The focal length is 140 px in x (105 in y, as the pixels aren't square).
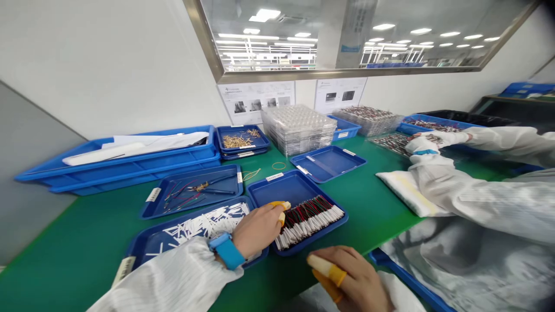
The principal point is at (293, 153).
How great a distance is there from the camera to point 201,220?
0.296m

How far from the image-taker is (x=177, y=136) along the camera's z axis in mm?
506

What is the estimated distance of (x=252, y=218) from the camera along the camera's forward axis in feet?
0.714

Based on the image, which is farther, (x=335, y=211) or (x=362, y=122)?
(x=362, y=122)

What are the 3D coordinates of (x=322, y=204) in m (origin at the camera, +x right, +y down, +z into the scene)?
(0.065, 0.153, 0.308)

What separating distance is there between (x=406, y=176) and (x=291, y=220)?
33.5 centimetres

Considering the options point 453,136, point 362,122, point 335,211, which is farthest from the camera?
point 362,122

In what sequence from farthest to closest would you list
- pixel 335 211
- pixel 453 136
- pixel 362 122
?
pixel 362 122 > pixel 453 136 > pixel 335 211

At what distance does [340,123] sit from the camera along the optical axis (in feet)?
2.405

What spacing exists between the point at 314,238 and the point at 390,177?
28.3 cm

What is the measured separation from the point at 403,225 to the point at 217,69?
768 mm

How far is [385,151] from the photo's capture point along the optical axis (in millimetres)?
537

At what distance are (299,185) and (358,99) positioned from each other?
74.6cm

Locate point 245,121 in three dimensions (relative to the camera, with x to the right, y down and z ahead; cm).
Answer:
(-21.3, -19.4, 61.8)

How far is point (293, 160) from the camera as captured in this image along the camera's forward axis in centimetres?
47.3

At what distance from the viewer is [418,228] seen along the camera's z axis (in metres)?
0.469

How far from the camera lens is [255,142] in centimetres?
52.0

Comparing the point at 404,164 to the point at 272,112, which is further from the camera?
the point at 272,112

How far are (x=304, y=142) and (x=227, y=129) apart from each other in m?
0.342

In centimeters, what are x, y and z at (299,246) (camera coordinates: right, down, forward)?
(1.1, 21.3, 23.6)

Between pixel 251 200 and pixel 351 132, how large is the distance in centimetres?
55.0

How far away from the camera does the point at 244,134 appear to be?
0.559m
